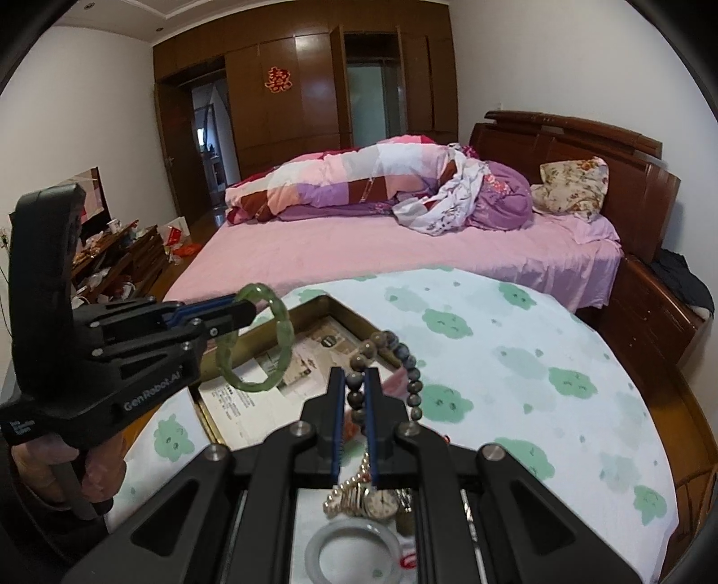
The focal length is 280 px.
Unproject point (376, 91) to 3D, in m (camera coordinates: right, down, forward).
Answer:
(0.353, -2.934, 2.895)

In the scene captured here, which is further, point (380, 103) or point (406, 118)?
point (380, 103)

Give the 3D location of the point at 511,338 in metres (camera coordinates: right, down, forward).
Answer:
(0.205, 0.040, 0.305)

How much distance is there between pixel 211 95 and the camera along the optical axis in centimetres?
278.6

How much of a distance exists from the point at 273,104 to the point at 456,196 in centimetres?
256.8

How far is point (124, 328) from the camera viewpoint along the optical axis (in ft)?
0.42

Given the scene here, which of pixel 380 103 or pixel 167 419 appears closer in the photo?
pixel 167 419

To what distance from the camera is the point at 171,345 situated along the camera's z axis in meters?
0.12

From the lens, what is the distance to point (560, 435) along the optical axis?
19.1cm

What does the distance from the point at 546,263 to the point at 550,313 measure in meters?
0.63

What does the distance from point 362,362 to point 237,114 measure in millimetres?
3330

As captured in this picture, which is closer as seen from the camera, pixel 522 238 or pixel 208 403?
pixel 208 403

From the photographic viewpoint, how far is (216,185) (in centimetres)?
361.8

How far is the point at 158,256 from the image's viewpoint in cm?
188.5

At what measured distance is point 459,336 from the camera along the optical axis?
1.055 feet

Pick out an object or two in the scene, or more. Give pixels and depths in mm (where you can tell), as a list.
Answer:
- brown bead bracelet [391,355]
- metal wristwatch [368,499]: 169 mm
- open tin box [323,310]: 356 mm
- pale bangle [355,553]

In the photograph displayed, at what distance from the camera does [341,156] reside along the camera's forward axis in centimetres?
107.4

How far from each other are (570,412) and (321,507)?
26.5cm
